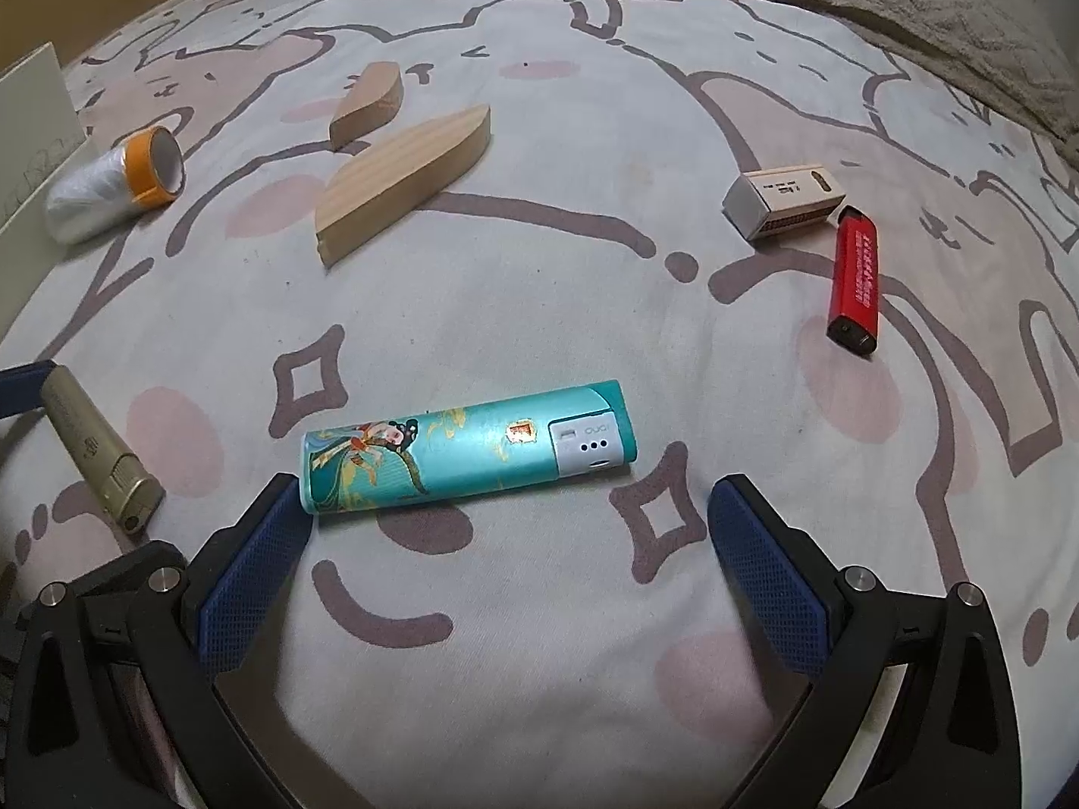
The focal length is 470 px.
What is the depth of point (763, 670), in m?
0.073
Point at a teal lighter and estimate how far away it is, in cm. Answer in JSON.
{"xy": [544, 437], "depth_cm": 10.2}
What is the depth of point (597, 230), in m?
0.154
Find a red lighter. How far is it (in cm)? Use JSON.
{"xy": [856, 270], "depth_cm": 13.5}
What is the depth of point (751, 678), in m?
0.072
